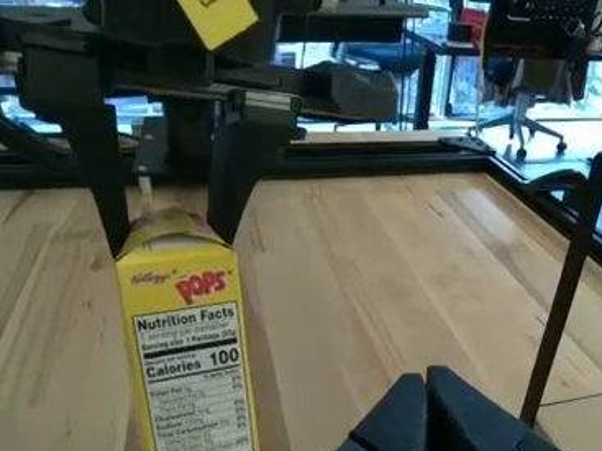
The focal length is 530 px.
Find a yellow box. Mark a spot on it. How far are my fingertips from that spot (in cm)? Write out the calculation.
Where the fingertips would meet: pixel (430, 387), depth: about 10.9 cm
Yellow box: pixel (176, 263), depth: about 18.7 cm
Ahead = object depth - fingertip depth = 18.7 - 10.9 = 7.8 cm
Right of the fingertips: about -8.2 cm
Down from the fingertips: about -3.0 cm
Distance = sqrt(ahead^2 + right^2 + down^2) = sqrt(7.8^2 + (-8.2)^2 + (-3.0)^2) = 11.7 cm
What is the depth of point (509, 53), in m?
2.24
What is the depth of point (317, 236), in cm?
51.6
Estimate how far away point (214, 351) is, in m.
0.20
